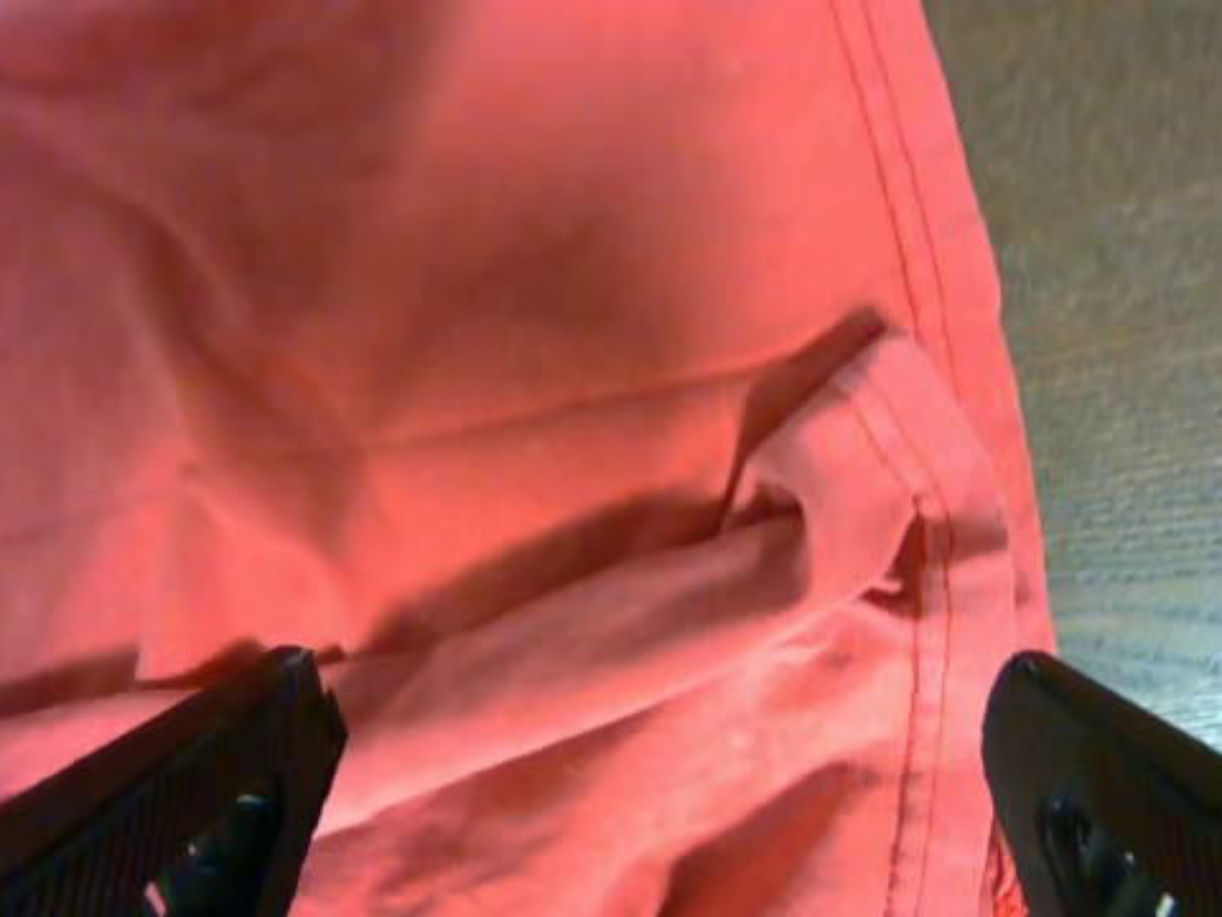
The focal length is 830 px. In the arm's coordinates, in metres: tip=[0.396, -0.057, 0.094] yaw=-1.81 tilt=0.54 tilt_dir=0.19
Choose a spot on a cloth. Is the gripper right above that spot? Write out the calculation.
Cloth: pixel (428, 340)
Where the gripper would land: (757, 635)
Gap right in the picture ≈ -0.085 m
Gap up in the picture ≈ 0.071 m
Picture right, in the arm's axes = (cos(yaw), sin(yaw)) = (cos(-1.81), sin(-1.81)) = (-0.237, -0.972)
Picture up, in the arm's axes = (-sin(yaw), cos(yaw)) = (0.972, -0.237)
Move = gap right * picture right + gap up * picture up = -0.085 * (-0.237, -0.972) + 0.071 * (0.972, -0.237) = (0.089, 0.066) m
Target = tip + move = (0.396, -0.057) + (0.089, 0.066) = (0.485, 0.009) m
Length of the move = sqrt(0.089^2 + 0.066^2) = 0.111 m
Lined up (within 0.02 m)? 0.111 >= 0.02, so no
